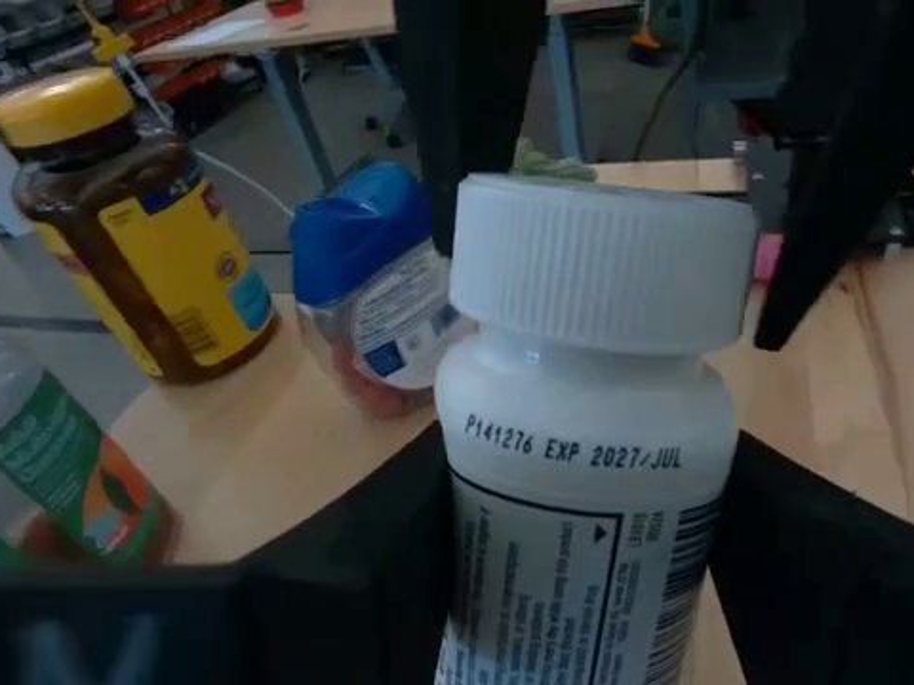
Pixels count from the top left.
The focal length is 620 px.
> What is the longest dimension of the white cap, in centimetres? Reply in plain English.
It's 3.7 centimeters long.
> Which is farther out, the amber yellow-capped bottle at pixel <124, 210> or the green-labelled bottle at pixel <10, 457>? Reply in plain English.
The amber yellow-capped bottle, I'd say.
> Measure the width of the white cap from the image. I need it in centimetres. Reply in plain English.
Best guess: 1.9 centimeters.
